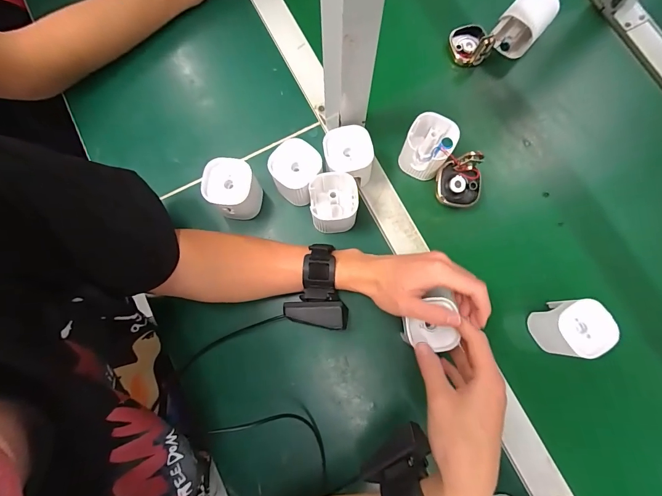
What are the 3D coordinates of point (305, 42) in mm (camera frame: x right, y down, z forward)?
(-37, -295, 503)

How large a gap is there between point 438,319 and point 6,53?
0.589m

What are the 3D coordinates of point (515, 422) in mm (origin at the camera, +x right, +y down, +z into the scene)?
(209, 198, 395)

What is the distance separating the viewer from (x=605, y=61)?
511 mm

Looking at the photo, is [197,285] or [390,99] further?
[390,99]

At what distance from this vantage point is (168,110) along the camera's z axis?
51.1 centimetres

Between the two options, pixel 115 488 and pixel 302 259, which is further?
pixel 302 259

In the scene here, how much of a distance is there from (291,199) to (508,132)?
1.011 feet

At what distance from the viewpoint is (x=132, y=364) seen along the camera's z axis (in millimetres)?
367

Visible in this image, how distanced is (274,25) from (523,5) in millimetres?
344

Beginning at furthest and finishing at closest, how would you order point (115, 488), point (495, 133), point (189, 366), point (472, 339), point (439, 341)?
point (495, 133) > point (189, 366) > point (439, 341) > point (472, 339) > point (115, 488)

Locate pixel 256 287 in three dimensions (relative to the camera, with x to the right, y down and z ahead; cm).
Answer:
(-8.2, 4.4, 38.5)

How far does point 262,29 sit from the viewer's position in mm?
512

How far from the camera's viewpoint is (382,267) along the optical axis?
1.219 feet

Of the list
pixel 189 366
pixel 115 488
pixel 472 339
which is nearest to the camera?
pixel 115 488

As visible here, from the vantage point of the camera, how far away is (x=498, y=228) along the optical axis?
0.471 meters

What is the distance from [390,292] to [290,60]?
0.364 m

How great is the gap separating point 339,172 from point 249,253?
0.135 metres

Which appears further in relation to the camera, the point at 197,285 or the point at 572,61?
the point at 572,61

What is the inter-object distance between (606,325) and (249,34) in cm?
57.8

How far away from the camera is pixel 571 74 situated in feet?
1.680

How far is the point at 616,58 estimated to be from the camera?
510 millimetres

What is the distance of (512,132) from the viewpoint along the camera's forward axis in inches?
18.78
